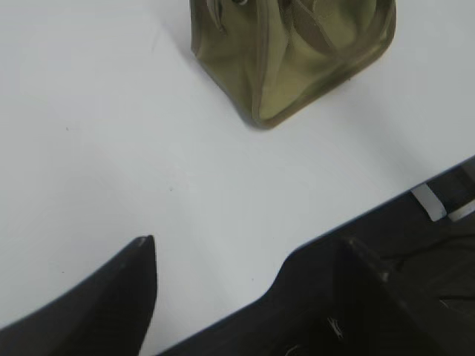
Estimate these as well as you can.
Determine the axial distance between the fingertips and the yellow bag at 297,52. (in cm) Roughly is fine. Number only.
27

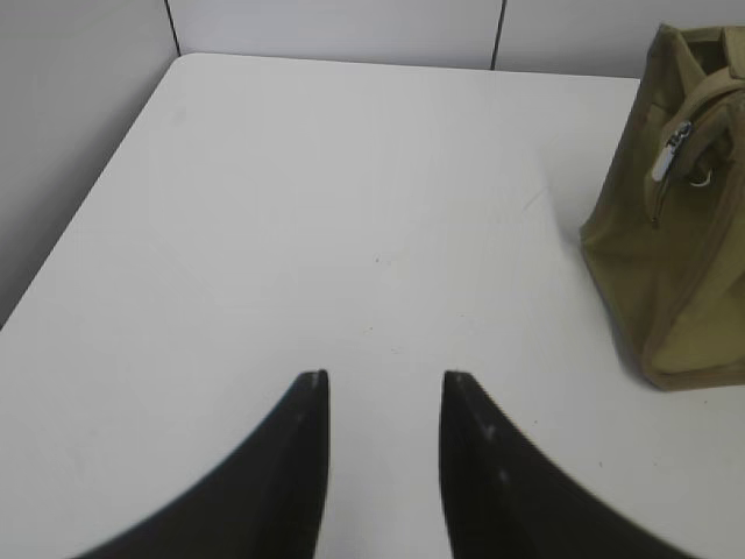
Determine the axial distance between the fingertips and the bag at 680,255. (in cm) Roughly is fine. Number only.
24

